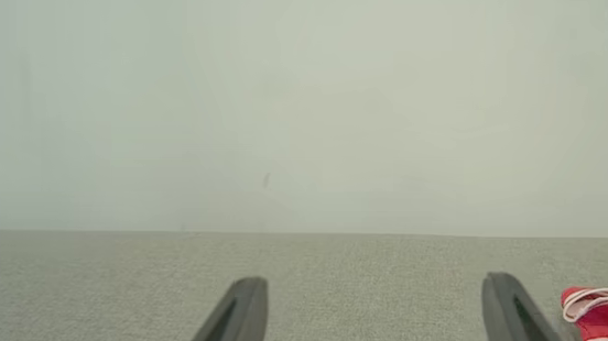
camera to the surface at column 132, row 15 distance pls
66.1 centimetres
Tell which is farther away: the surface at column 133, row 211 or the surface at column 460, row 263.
the surface at column 133, row 211
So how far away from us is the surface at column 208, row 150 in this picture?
68.6 centimetres
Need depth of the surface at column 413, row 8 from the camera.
59.1 centimetres
